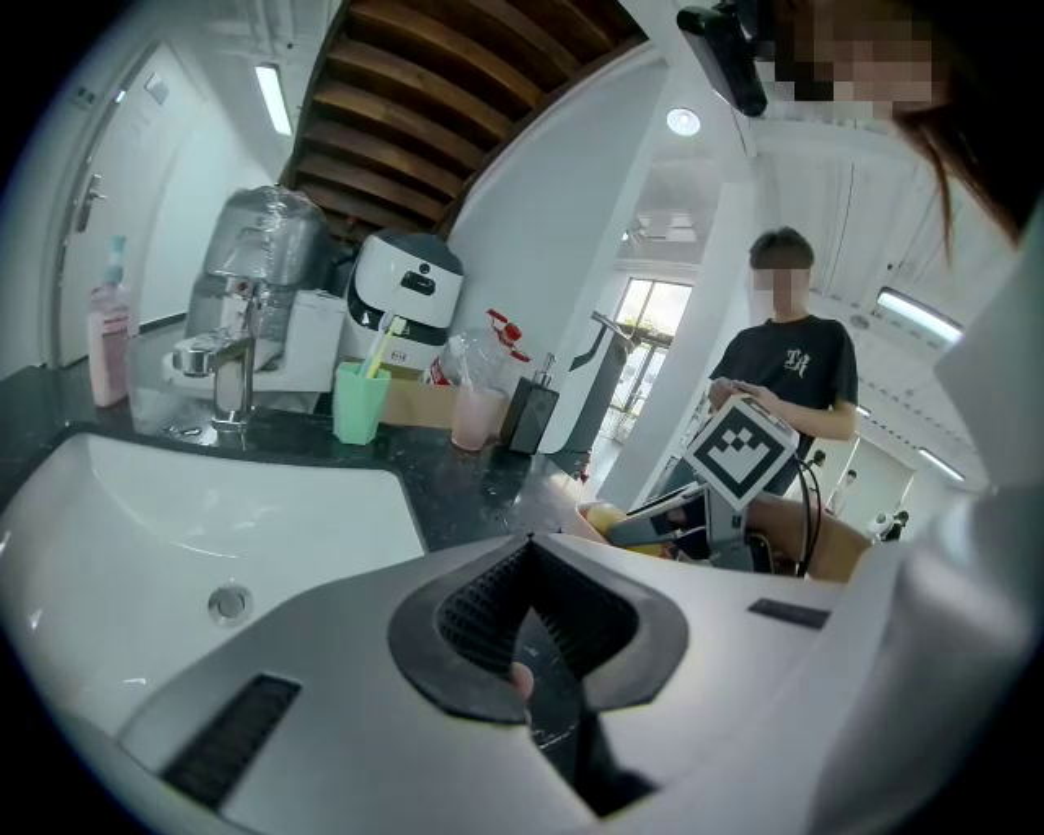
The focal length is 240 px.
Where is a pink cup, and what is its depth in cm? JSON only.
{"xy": [477, 413], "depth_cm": 38.3}
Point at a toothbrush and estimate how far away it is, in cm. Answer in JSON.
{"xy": [397, 328], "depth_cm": 31.8}
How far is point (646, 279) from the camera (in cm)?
504.0
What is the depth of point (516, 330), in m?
0.828
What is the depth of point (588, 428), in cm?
147.6
